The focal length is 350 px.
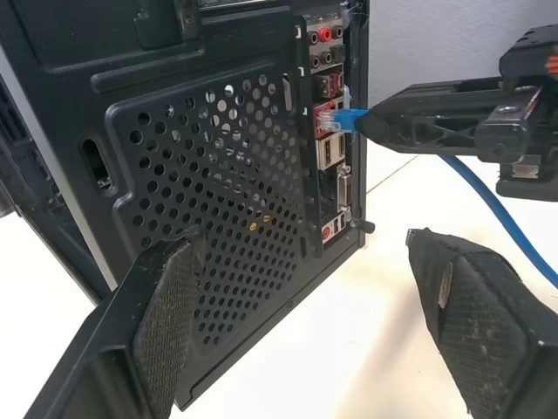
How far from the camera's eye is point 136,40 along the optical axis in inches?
4.82

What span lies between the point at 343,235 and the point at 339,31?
14.6 cm

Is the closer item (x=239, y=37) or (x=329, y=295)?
(x=239, y=37)

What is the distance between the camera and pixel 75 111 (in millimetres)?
115

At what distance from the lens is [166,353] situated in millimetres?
71

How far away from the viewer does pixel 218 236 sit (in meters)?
0.176

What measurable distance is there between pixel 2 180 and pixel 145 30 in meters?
0.368

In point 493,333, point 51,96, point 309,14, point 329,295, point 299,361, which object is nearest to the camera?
point 493,333

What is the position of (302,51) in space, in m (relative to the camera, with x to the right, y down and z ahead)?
(0.012, -0.085, 0.182)

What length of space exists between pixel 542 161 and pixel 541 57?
37 mm

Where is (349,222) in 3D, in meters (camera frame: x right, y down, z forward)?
(0.056, 0.009, 0.274)

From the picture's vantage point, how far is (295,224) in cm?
22.1

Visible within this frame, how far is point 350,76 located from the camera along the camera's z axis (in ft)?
0.715

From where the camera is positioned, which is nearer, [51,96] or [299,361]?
[51,96]

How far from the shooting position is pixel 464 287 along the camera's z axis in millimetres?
72

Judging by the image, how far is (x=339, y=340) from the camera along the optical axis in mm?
227

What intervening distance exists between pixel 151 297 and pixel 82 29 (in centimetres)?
9.6

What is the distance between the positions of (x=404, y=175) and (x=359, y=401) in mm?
272

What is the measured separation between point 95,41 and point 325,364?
203 mm

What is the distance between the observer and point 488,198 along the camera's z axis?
0.156 metres

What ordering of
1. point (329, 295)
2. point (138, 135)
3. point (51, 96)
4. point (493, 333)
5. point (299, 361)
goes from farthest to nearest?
point (329, 295) → point (299, 361) → point (138, 135) → point (51, 96) → point (493, 333)

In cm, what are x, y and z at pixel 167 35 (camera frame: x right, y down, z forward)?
(-4.2, -6.7, 12.9)
